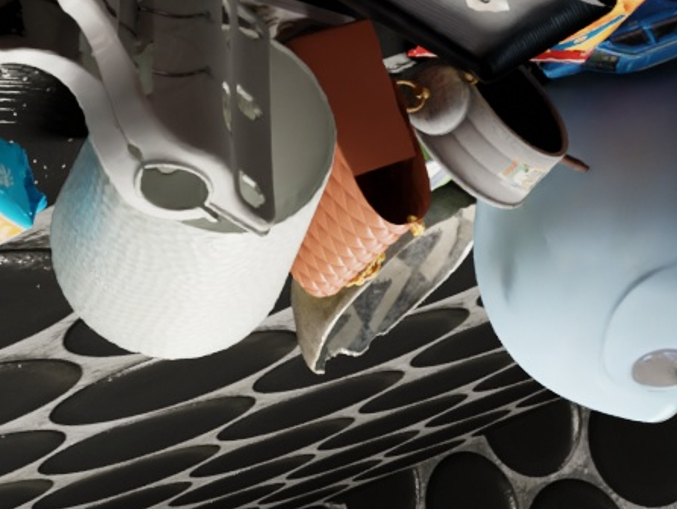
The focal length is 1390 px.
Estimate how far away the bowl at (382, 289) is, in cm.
102.4
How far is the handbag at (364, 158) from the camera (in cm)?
76.3
